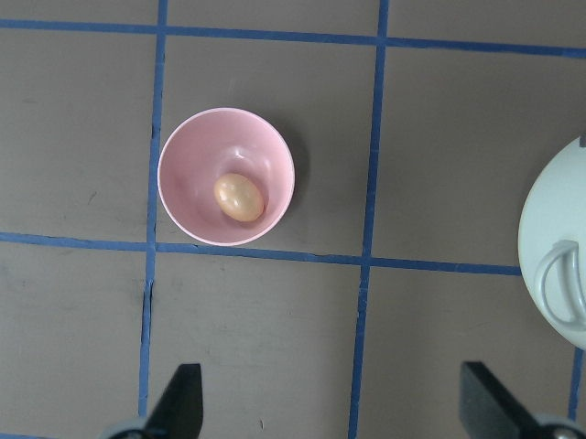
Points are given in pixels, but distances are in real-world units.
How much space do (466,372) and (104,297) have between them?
1.435 feet

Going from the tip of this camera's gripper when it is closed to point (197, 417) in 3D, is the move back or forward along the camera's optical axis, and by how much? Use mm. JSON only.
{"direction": "back", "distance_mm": 20}

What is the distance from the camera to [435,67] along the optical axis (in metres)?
0.453

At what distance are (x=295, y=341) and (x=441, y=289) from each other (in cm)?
17.1

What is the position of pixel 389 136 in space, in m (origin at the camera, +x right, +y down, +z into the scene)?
(0.100, -0.089, 0.459)

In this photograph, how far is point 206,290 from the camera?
1.557 feet

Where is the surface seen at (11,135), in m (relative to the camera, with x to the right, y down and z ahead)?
(-0.322, -0.094, 0.475)

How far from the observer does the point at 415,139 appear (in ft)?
1.501

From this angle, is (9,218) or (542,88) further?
(9,218)

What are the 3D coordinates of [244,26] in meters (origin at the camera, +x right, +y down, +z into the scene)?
(-0.057, -0.209, 0.460)

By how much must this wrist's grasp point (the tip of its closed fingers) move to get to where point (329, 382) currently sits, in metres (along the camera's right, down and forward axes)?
(0.024, 0.125, 0.313)

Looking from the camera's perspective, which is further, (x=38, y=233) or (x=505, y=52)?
(x=38, y=233)

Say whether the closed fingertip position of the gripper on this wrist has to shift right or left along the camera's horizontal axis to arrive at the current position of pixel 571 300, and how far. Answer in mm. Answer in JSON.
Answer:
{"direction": "right", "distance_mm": 215}

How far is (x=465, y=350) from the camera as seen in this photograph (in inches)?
18.33

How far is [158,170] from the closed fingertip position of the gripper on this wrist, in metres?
0.312

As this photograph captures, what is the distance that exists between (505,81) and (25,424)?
0.666m

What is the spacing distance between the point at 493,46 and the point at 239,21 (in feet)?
0.896

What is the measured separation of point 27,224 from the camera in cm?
47.9

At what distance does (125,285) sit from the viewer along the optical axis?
478 millimetres

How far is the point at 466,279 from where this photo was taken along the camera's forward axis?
1.515ft

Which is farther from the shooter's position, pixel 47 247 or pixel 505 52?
pixel 47 247

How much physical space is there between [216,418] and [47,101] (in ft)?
1.327

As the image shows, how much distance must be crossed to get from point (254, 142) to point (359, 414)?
0.323m

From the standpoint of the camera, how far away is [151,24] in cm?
46.3

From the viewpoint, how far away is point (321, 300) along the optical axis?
47.0 centimetres
